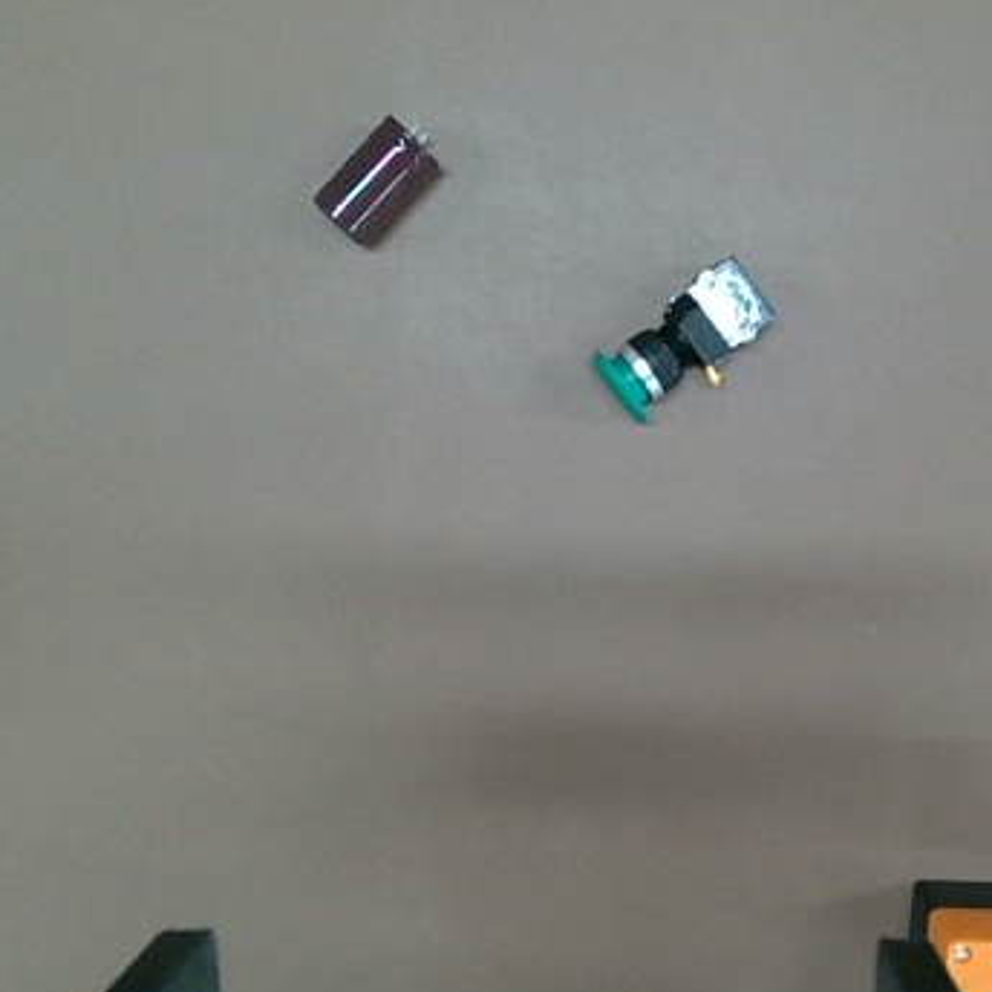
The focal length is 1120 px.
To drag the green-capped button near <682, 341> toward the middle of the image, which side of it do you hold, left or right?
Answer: left
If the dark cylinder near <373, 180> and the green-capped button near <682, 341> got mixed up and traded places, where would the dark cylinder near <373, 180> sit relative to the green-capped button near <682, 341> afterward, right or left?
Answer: right
